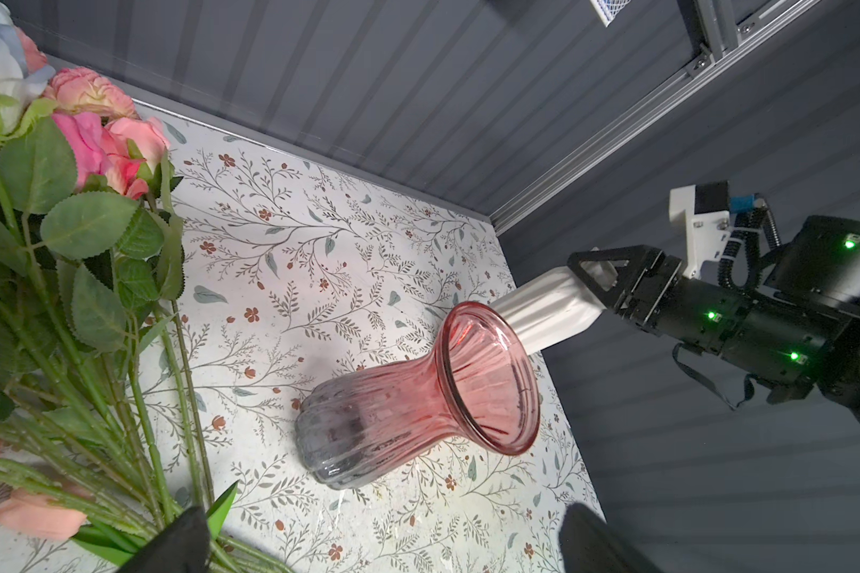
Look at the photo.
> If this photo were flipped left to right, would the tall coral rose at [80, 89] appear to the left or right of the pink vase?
Right
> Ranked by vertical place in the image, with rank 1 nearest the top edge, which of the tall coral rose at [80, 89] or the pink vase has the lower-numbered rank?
The tall coral rose
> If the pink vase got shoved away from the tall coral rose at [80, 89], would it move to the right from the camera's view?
Yes
